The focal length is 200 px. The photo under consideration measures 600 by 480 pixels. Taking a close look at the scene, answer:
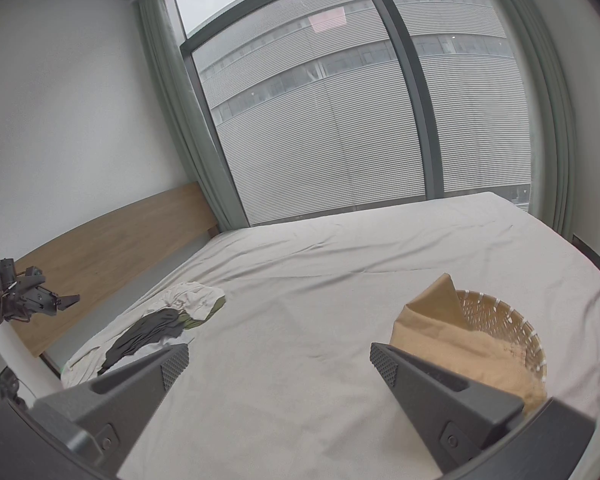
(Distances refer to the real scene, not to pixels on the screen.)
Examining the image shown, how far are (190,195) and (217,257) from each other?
0.63 meters

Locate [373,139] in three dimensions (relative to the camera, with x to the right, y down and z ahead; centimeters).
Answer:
(46.7, -61.8, 112.8)

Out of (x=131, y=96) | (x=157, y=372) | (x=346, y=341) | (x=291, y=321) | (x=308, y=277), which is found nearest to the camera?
(x=157, y=372)

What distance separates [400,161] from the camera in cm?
113.7

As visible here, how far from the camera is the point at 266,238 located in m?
1.15

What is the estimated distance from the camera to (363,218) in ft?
3.38

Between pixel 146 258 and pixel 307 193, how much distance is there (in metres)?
1.13

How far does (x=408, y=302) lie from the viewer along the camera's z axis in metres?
0.45

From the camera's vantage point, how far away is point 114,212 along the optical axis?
80.3 cm

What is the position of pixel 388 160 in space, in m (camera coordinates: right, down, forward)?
(0.561, -0.500, 1.153)

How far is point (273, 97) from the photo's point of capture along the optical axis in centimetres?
116.0

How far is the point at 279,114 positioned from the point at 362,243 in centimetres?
102.9

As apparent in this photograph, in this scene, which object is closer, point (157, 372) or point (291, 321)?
point (157, 372)

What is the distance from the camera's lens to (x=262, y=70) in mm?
1093

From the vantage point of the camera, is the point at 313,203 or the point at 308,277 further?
the point at 313,203

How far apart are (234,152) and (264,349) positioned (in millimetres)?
1409

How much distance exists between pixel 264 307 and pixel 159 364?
1.783ft

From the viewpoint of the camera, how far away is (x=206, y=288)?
0.70 metres

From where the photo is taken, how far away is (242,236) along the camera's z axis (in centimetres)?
130.4

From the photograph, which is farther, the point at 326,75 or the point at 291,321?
the point at 326,75

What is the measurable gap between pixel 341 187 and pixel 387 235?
606 millimetres

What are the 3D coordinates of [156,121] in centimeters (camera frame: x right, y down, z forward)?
(-107.2, -92.7, 114.0)

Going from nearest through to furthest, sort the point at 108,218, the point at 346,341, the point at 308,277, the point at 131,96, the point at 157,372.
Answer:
the point at 157,372 < the point at 346,341 < the point at 308,277 < the point at 108,218 < the point at 131,96
